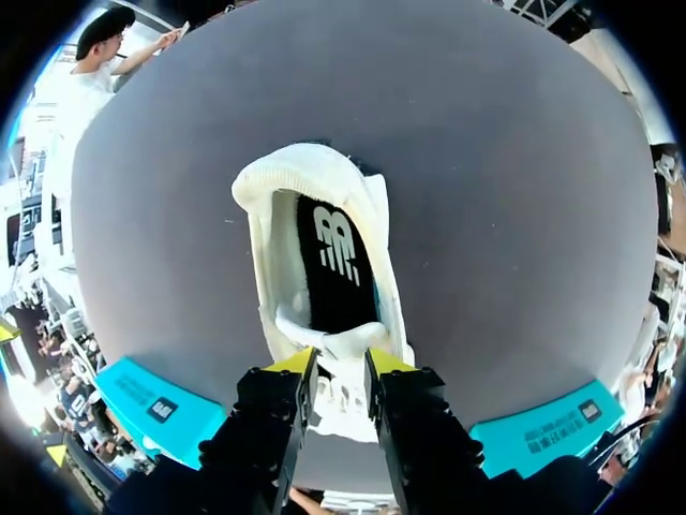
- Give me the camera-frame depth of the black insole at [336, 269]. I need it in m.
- 0.169 metres
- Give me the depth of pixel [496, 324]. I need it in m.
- 0.198 metres
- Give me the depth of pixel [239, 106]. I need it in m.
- 0.183 metres
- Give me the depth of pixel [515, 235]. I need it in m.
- 0.176 metres
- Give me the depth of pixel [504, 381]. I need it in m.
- 0.211 metres
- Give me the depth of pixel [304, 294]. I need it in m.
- 0.179 metres
